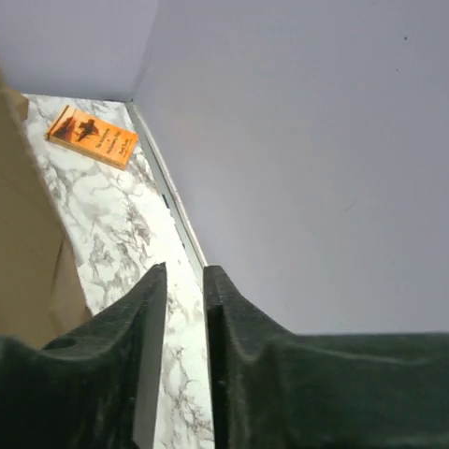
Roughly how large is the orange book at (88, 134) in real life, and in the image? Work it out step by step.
Real size ≈ 17.3 cm
Edge pixels: (55, 121), (132, 152)
Size in the image = √((132 − 55)² + (152 − 121)²) = 83 px
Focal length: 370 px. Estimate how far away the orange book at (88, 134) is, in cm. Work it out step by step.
Distance = focal length × real size ÷ size in the image = 370 × 17.3 ÷ 83 = 77.1 cm
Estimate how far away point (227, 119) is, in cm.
65.9
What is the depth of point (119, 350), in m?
0.069
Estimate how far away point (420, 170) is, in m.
0.382
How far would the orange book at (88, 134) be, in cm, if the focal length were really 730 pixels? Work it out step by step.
Distance = focal length × real size ÷ size in the image = 730 × 17.3 ÷ 83 = 152.2 cm
